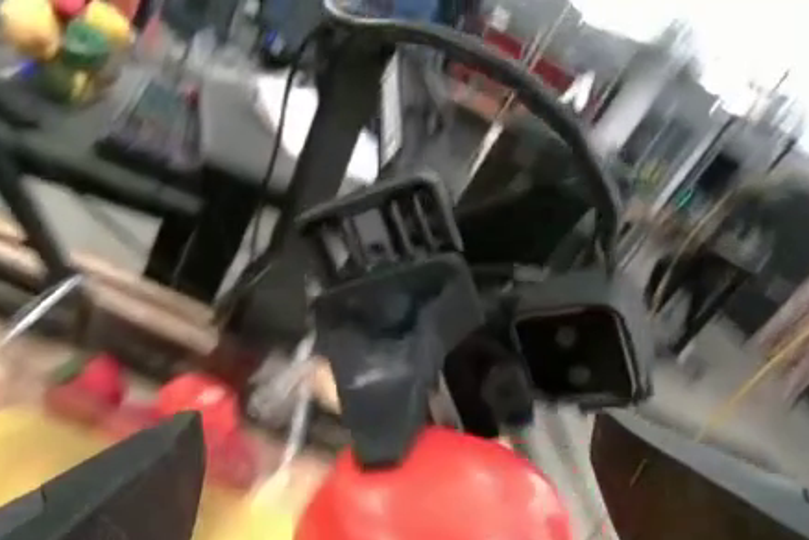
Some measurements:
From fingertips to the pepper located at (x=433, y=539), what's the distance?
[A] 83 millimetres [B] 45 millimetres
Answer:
[B] 45 millimetres
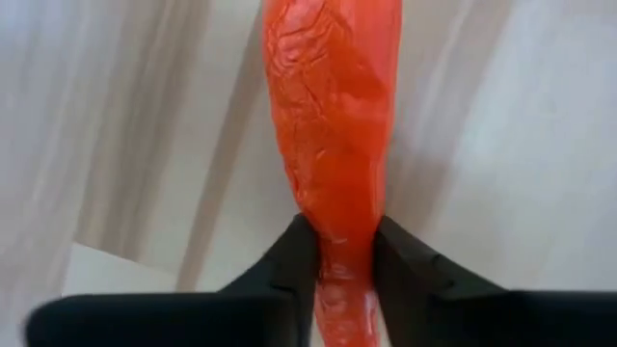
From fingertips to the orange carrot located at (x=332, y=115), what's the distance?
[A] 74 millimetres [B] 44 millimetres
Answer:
[B] 44 millimetres
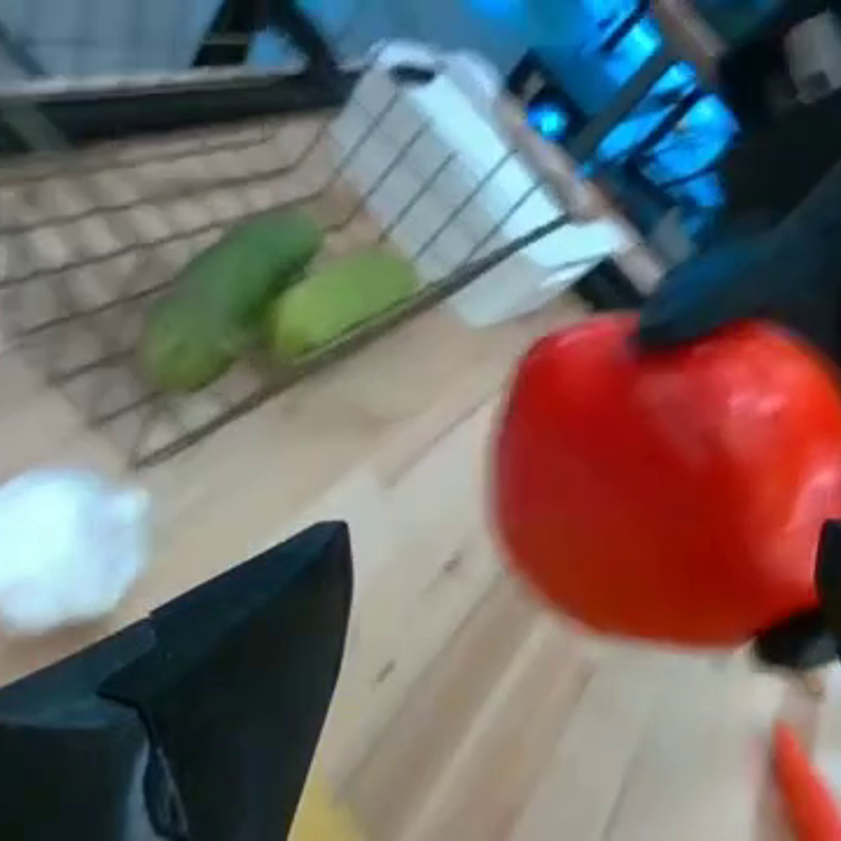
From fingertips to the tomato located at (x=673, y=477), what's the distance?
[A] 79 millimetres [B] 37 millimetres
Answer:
[B] 37 millimetres
